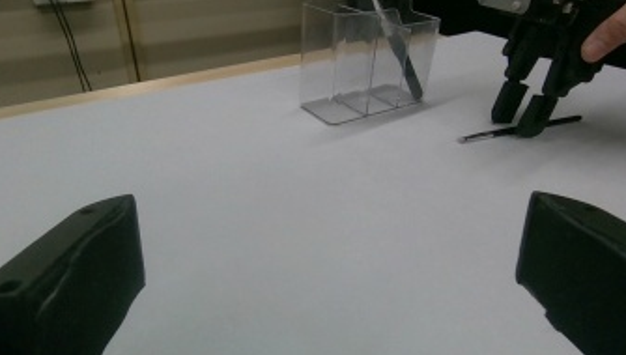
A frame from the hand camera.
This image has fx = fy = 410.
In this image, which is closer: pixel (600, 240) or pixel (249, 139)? Pixel (600, 240).
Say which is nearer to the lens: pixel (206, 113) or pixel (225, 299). Pixel (225, 299) is closer to the camera.
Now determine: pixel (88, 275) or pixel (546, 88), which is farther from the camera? Pixel (546, 88), by depth.
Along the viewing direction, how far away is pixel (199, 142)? Roughly 34.6 centimetres from the viewpoint.
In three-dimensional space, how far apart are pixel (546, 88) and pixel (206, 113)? approx 30.6 centimetres
